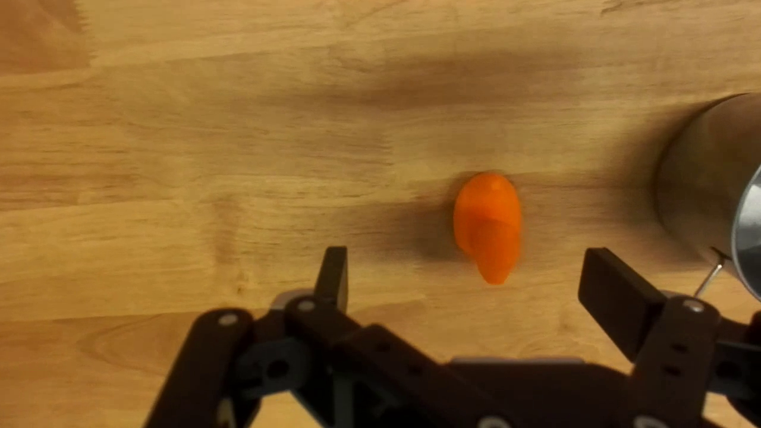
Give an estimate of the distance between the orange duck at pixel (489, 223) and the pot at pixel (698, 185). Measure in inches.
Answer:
My estimate is 3.7 in.
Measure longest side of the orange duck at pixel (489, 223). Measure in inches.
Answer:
2.3 in end to end.
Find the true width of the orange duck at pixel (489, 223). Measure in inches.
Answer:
About 1.4 in, judging by the image.
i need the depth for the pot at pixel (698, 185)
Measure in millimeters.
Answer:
199 mm from the camera.
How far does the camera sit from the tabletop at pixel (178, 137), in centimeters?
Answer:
That's 24.8 cm.
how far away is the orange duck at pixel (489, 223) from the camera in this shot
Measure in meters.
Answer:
That's 0.218 m.
